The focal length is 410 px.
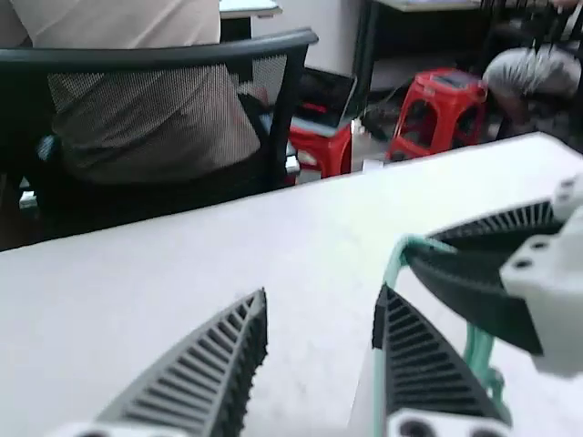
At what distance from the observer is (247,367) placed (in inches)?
4.17

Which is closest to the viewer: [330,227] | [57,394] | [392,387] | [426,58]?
[392,387]

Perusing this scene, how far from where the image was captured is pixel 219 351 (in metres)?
0.099

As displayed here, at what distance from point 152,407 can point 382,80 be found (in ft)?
8.092

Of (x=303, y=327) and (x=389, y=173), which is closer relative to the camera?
(x=303, y=327)

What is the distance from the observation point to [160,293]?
41.7 cm

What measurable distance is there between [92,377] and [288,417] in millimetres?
170

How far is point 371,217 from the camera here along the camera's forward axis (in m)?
0.499

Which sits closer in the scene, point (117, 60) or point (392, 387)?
point (392, 387)

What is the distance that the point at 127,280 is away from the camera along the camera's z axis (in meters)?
0.432

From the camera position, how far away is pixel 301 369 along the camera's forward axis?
1.142 ft

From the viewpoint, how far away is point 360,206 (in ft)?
1.690

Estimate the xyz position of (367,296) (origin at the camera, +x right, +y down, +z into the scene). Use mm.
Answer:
(74, 75, 406)

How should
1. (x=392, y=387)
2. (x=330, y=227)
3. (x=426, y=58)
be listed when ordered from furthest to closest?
1. (x=426, y=58)
2. (x=330, y=227)
3. (x=392, y=387)

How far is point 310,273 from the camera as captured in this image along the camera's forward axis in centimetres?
43.1

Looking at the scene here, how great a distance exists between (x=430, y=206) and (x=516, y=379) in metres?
0.228

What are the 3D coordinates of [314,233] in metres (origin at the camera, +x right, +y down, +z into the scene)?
(0.026, 0.015, 0.479)

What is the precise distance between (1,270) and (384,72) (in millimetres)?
2230

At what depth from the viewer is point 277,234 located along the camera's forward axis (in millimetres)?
480

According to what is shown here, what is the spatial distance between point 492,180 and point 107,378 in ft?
1.663

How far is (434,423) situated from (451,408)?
13 millimetres

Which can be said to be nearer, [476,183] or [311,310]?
[311,310]

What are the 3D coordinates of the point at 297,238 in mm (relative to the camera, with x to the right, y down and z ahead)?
(6, 20, 475)
